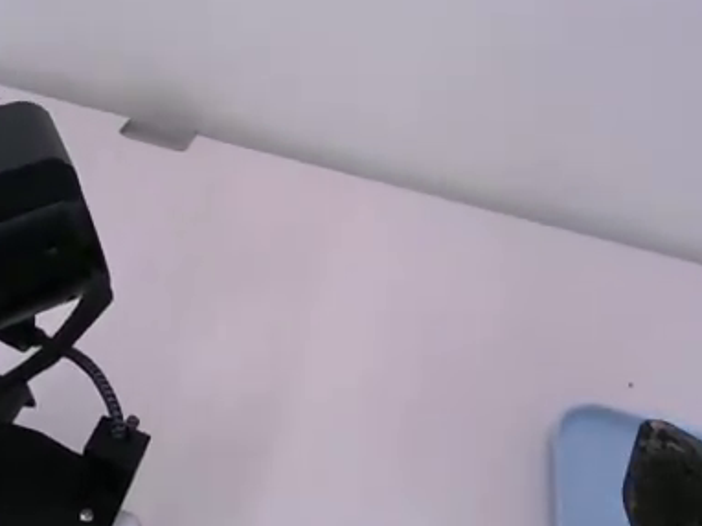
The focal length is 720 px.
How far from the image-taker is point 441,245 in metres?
0.597

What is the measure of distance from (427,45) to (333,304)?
22.9 cm

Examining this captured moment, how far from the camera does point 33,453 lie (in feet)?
0.844

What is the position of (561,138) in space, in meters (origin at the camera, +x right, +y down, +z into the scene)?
(0.175, -0.105, 0.620)

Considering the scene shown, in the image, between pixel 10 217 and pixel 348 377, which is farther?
pixel 348 377

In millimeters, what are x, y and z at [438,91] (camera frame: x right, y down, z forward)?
(73, -146, 611)

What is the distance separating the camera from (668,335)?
56.9 cm

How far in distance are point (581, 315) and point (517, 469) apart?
160 millimetres

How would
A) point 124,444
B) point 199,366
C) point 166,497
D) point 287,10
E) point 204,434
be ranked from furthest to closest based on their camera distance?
point 287,10 → point 199,366 → point 204,434 → point 166,497 → point 124,444

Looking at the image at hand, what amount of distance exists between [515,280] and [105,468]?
0.394 meters

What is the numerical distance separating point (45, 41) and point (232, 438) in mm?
439

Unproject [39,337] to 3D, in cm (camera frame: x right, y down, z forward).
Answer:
(-11.2, 2.7, 25.2)

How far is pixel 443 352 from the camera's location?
0.512 metres

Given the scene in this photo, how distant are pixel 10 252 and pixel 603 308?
1.566 feet

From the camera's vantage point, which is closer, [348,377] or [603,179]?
[348,377]

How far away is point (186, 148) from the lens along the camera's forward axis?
2.070 ft

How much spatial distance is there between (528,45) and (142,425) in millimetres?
404

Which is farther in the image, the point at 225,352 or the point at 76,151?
the point at 76,151

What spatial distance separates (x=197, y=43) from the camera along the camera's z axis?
619 mm

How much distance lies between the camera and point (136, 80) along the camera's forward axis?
2.141 feet

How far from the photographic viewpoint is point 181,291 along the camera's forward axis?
0.504 m

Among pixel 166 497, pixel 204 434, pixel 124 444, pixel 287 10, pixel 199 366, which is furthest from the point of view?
pixel 287 10

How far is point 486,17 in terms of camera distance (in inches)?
22.19
